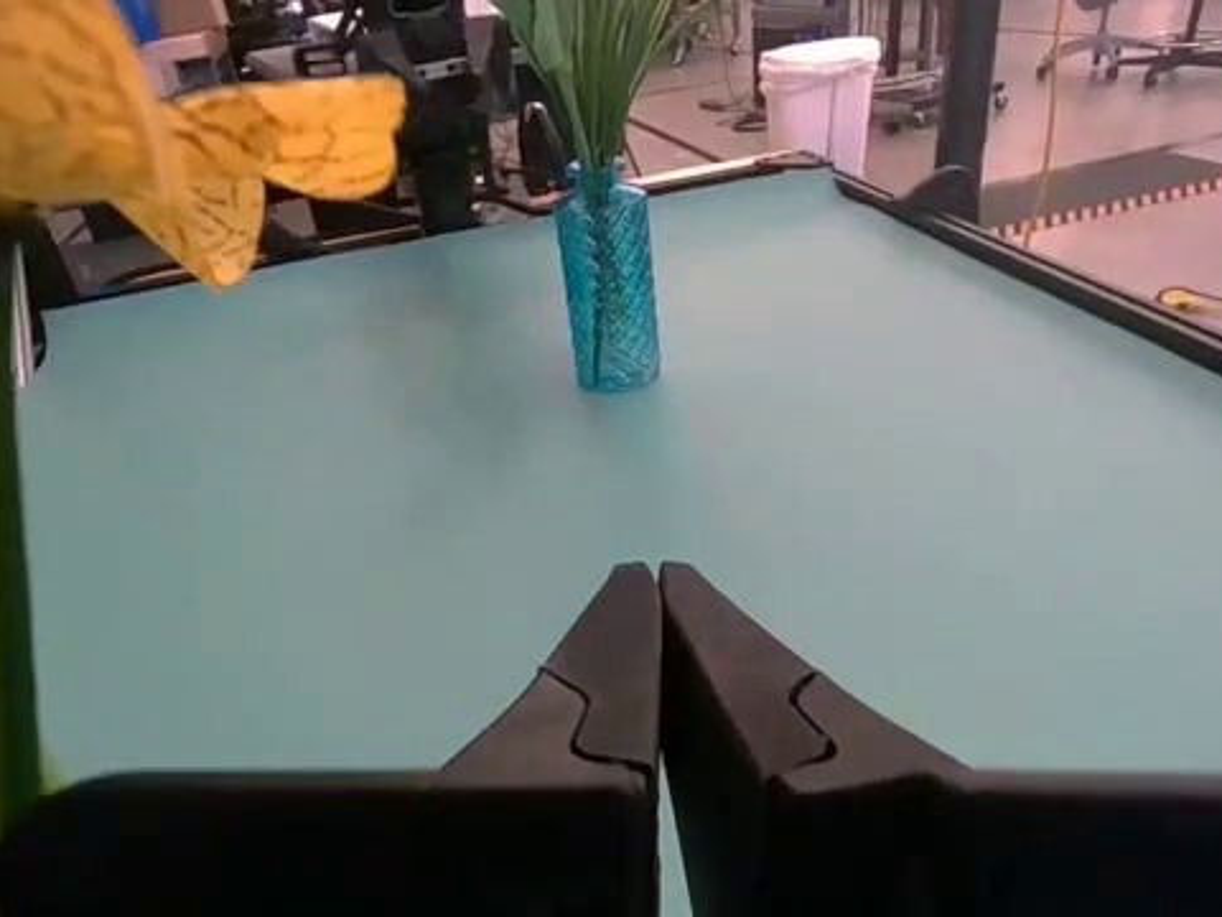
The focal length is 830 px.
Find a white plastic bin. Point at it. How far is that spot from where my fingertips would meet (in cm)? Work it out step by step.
Where the fingertips would meet: pixel (663, 603), depth ≈ 10.9 cm
White plastic bin: pixel (818, 95), depth ≈ 313.6 cm
Forward = object depth - fingertip depth = 313.6 - 10.9 = 302.7 cm
Right of the fingertips ≈ 88.8 cm
Down from the fingertips ≈ -141.6 cm
Total distance = sqrt(forward^2 + right^2 + down^2) = sqrt(302.7^2 + 88.8^2 + (-141.6)^2) = 345.8 cm
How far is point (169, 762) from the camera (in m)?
0.30
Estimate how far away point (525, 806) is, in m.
0.04
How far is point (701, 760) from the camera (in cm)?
7.9
